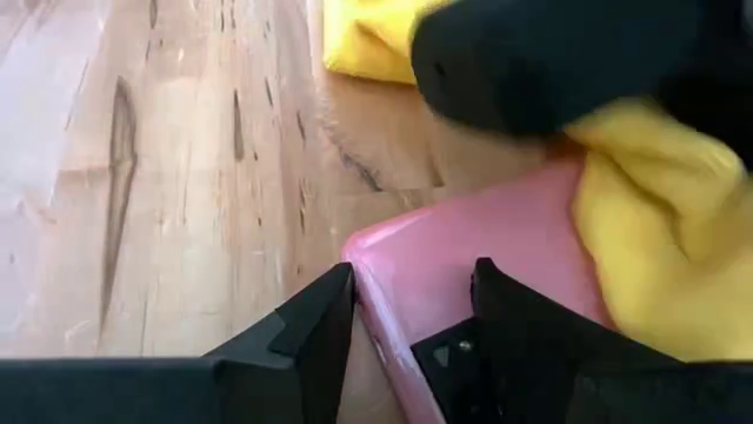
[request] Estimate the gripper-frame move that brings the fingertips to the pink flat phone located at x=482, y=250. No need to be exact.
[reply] Right: 2 cm, up: 1 cm and forward: 0 cm
